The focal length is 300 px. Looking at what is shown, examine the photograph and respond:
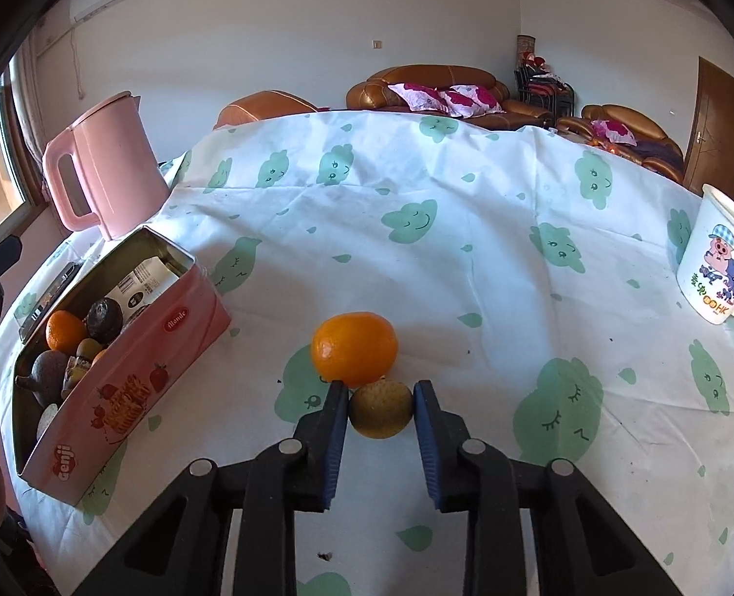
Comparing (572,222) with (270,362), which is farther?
(572,222)

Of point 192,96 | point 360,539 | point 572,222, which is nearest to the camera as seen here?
point 360,539

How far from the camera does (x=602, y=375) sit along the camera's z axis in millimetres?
121

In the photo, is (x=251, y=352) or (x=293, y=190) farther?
(x=293, y=190)

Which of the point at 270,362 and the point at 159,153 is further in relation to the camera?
the point at 159,153

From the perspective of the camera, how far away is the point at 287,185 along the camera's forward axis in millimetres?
329

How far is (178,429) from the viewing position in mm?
129

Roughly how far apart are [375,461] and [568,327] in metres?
0.129

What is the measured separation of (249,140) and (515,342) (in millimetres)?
422

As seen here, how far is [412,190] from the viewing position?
0.926 ft

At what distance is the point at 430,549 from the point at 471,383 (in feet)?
0.265

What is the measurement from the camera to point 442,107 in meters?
2.022

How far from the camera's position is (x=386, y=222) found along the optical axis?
9.72 inches

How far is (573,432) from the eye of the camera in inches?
3.94

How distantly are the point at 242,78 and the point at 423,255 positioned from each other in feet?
8.115

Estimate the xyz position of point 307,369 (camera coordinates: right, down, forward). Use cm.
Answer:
(-3.1, 3.7, 15.1)

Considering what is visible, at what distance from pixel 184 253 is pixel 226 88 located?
94.93 inches

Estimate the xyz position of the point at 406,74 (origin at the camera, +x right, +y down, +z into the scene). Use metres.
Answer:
(0.338, -2.077, 2.180)

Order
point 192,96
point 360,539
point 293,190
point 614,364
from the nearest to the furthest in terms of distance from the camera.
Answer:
point 360,539 → point 614,364 → point 293,190 → point 192,96

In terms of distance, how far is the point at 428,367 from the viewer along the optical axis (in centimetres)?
14.5

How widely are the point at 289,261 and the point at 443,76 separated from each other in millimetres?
3145

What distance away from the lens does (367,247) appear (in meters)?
0.221

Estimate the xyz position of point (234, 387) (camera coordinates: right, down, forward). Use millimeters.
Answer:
(-73, 48, 147)
